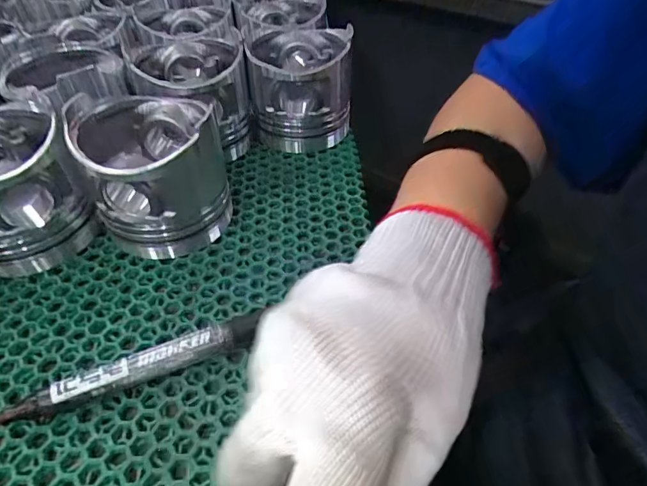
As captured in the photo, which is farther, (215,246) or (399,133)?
(399,133)

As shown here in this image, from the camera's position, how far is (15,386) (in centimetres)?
24.1

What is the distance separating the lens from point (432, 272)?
6.78 inches

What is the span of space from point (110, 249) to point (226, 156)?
124 millimetres

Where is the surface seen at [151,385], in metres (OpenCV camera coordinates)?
(-0.093, 0.077, 0.241)

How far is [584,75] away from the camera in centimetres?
24.4

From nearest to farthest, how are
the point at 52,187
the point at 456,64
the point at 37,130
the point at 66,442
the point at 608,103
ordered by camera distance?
the point at 66,442
the point at 608,103
the point at 52,187
the point at 37,130
the point at 456,64

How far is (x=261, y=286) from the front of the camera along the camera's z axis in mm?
290

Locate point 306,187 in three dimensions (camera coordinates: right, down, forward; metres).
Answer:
(-0.014, -0.045, 0.364)

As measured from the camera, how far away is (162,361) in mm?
235

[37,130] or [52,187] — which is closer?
[52,187]

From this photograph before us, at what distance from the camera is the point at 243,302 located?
0.924 feet

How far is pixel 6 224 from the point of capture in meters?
0.265

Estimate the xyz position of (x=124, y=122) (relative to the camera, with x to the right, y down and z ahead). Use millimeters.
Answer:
(-140, -85, 311)

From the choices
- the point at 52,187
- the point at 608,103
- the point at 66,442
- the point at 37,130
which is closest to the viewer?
the point at 66,442

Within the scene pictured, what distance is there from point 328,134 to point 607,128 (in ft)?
0.691

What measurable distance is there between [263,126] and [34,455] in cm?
28.1

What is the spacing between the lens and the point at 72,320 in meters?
0.270

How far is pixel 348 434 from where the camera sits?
0.126 m

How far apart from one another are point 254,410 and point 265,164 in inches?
10.57

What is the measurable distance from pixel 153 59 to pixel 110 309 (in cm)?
21.0

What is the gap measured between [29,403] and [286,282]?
15.1 cm
